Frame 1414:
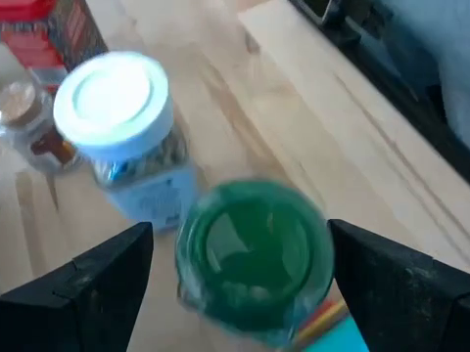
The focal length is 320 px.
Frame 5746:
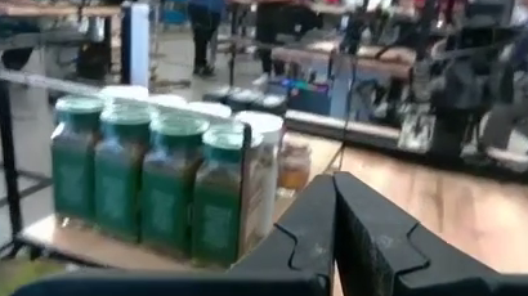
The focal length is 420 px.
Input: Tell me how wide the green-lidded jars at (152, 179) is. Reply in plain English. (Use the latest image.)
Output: My estimate is 3.9 cm.
